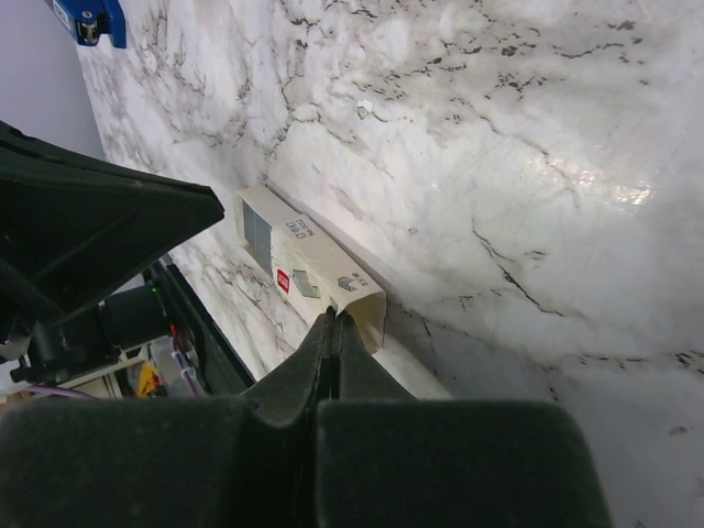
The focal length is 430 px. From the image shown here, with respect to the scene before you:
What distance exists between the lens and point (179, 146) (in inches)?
11.58

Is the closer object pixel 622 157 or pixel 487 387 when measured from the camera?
pixel 622 157

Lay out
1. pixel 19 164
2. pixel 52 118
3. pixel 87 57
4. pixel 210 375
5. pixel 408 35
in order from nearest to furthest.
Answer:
pixel 408 35
pixel 19 164
pixel 210 375
pixel 87 57
pixel 52 118

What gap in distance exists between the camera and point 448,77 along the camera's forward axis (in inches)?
3.94

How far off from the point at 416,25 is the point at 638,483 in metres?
0.115

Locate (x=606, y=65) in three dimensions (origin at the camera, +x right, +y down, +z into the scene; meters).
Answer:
(0.043, -0.034, 0.073)

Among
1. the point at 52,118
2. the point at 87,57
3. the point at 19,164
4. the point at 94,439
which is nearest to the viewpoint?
the point at 94,439

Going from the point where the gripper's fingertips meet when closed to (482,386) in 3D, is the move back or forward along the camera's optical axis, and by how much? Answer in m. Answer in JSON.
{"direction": "back", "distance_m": 0.027}

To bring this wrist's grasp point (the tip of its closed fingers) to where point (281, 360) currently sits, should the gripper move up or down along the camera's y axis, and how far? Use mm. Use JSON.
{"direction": "down", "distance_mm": 36}

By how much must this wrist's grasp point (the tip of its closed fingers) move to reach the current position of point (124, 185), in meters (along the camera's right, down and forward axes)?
(-0.087, -0.052, 0.024)

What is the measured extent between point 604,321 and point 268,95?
14.4 cm

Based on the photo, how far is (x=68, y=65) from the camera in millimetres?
558

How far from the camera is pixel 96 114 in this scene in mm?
559

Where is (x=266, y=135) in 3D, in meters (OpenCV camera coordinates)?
(-0.037, -0.055, 0.183)

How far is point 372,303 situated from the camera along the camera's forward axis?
0.465 ft

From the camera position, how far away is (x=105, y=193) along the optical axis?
16.9 cm

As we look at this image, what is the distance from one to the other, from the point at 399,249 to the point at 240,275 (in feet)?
0.530

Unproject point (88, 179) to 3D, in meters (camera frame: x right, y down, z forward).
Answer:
(-0.104, -0.034, 0.166)

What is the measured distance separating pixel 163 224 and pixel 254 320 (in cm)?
10.3

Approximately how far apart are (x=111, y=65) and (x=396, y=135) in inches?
15.32

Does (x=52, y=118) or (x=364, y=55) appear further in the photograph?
(x=52, y=118)

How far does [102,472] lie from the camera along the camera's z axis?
0.031 metres

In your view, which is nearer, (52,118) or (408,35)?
(408,35)

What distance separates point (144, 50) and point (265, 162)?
0.178m

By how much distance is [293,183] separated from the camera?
177 millimetres

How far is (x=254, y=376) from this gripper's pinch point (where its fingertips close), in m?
0.188

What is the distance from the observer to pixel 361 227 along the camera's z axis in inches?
5.79
